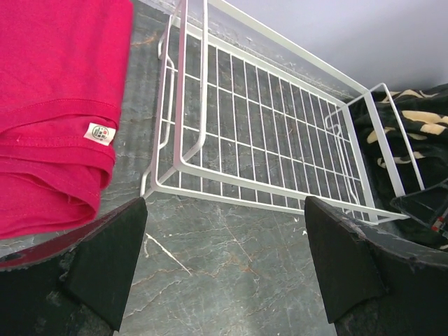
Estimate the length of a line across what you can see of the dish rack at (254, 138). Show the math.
Actual size ≈ 25.0 cm
Edge pixels: (273, 209), (292, 42)
Apparent size = √((292 − 273)² + (209 − 42)²) = 168 px
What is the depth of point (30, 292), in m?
0.06
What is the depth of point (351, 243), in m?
0.09
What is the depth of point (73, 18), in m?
0.34
